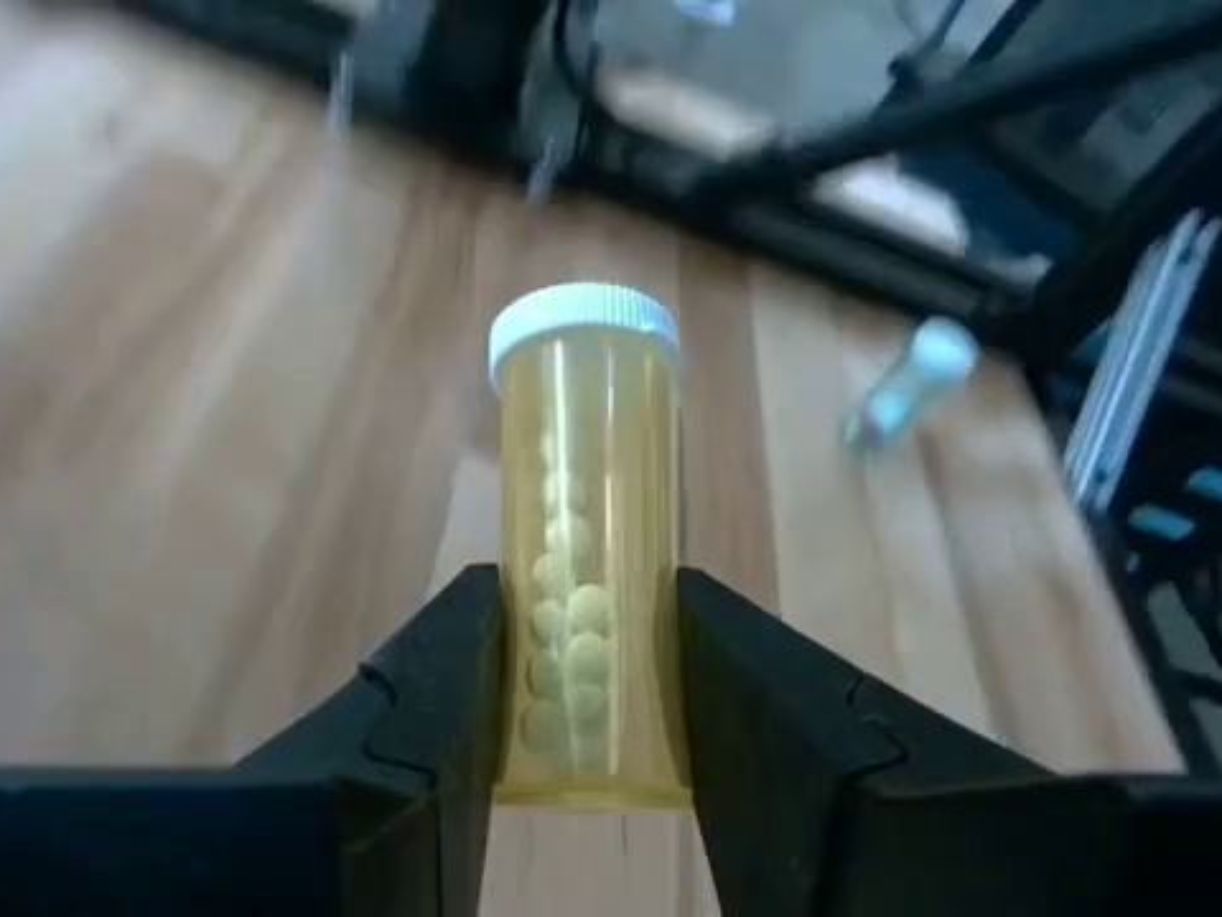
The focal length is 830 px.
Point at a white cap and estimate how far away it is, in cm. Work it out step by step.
Position in the image: (943, 352)
Opposite edges: (913, 334), (973, 364)
Size in the image = sqrt((973 - 913)^2 + (364 - 334)^2) = 67 px
True size: about 2.7 cm
Depth = focal length * true size / size in the image = 830 * 2.7 / 67 = 33.4 cm
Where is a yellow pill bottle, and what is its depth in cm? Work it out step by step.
Position in the image: (581, 340)
Opposite edges: (584, 283), (593, 805)
Size in the image = sqrt((593 - 584)^2 + (805 - 283)^2) = 522 px
True size: about 6.7 cm
Depth = focal length * true size / size in the image = 830 * 6.7 / 522 = 10.7 cm
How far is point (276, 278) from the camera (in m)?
0.33
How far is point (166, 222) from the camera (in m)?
0.33
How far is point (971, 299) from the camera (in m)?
0.48
